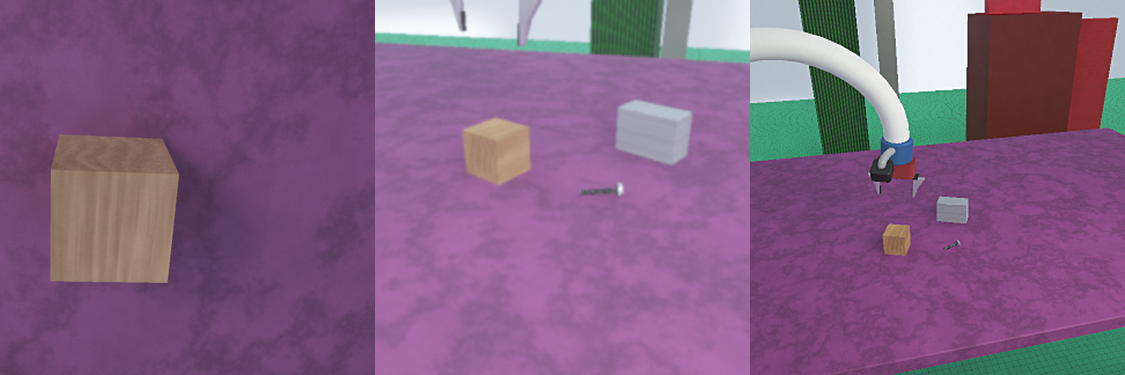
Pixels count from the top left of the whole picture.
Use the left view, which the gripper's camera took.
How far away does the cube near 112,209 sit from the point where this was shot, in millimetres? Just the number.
184

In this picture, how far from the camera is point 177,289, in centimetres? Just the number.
26.0

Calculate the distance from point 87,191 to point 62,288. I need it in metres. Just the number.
0.090

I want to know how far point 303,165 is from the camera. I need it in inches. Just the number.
9.6

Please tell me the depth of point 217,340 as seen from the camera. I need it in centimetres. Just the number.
27.7

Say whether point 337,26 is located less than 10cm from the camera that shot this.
no

